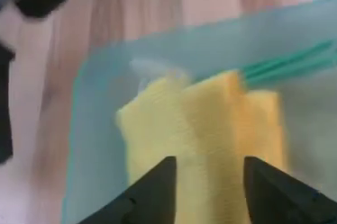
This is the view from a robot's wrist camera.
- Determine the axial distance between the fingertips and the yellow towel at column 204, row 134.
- 33 mm
